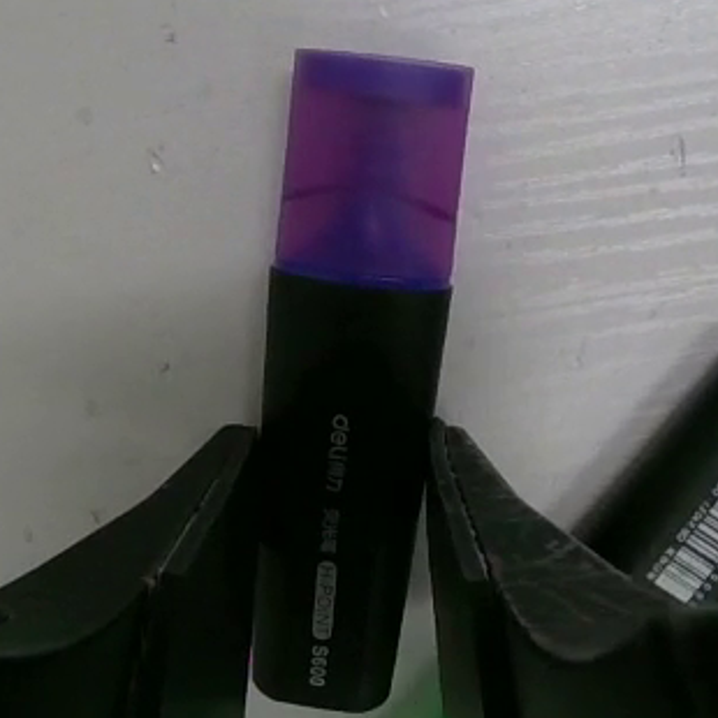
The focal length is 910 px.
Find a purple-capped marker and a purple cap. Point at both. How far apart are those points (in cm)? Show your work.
Purple-capped marker: pixel (369, 198), depth ≈ 12.7 cm
Purple cap: pixel (376, 151), depth ≈ 12.5 cm
Offset in the image plane ≈ 0.6 cm
Depth offset = 12.7 − 12.5 = 0.2 cm
Distance = √(offset in the image plane² + depth offset²) = √(0.6² + 0.2²) = 0.6 cm
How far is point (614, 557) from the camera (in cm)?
14.1
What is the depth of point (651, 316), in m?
0.145
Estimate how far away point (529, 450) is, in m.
0.150
